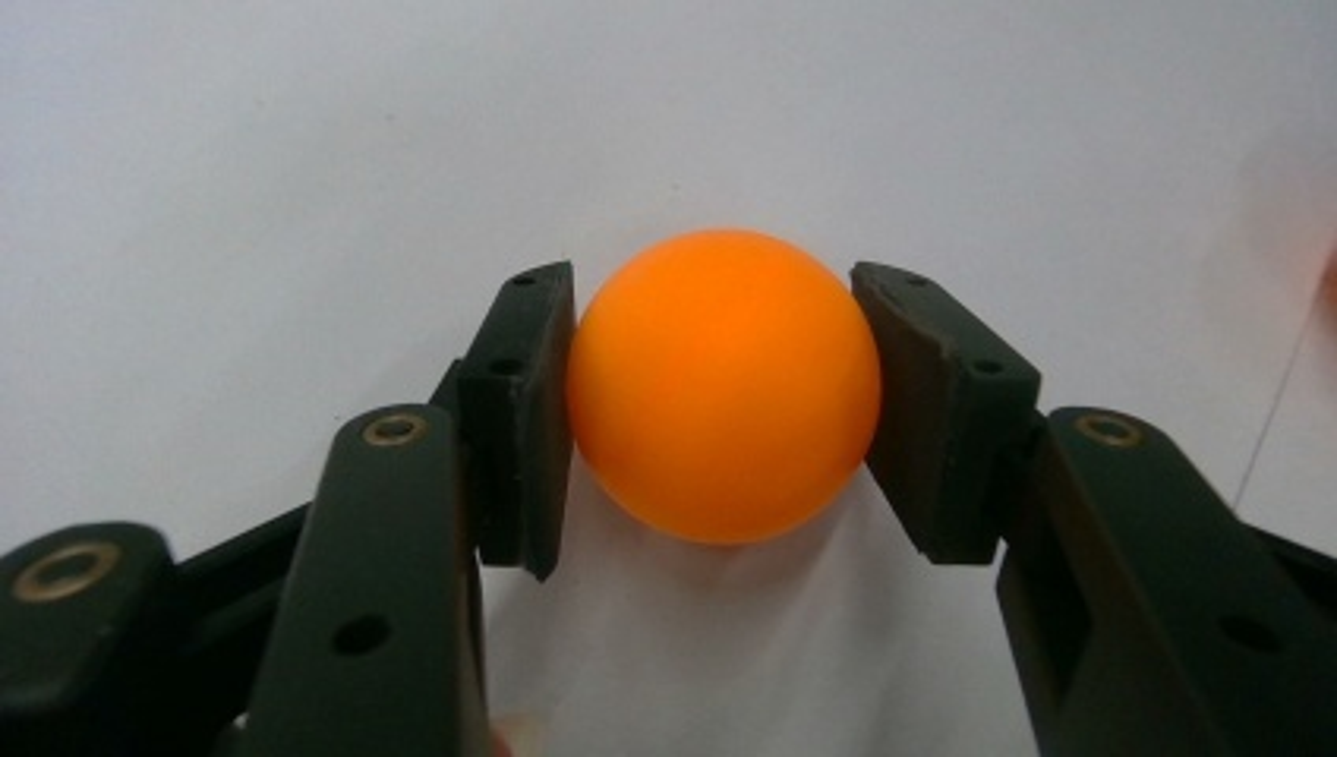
**Question:** Looking at the orange ball, how wide is it? Report lengths in cm. Answer in JSON.
**Answer:** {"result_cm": 3.7}

**Question:** Give the depth of the orange ball relative to the camera. Report lengths in cm. Answer in JSON.
**Answer:** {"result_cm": 7.2}

